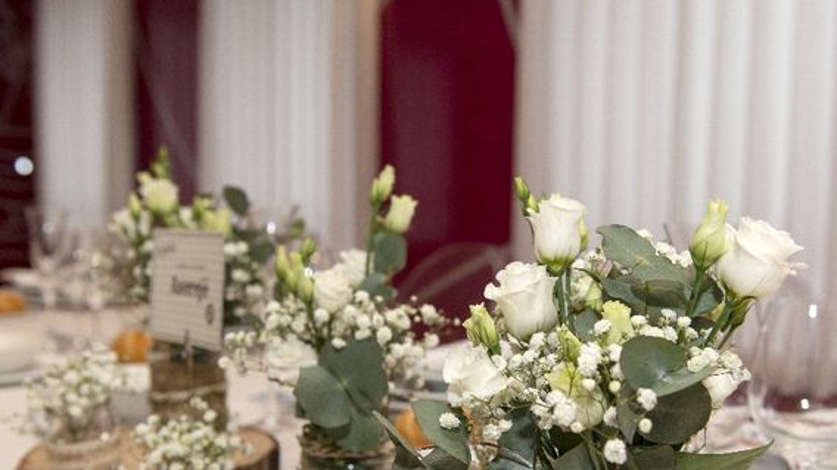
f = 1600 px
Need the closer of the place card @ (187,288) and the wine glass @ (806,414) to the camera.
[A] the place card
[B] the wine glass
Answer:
B
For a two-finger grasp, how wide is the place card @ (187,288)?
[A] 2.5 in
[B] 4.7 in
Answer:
A
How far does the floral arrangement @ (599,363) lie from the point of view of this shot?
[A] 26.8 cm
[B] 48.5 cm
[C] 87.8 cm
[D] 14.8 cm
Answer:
C
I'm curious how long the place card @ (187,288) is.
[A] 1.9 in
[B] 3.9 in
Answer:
B
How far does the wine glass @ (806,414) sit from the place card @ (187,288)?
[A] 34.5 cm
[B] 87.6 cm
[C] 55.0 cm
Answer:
C
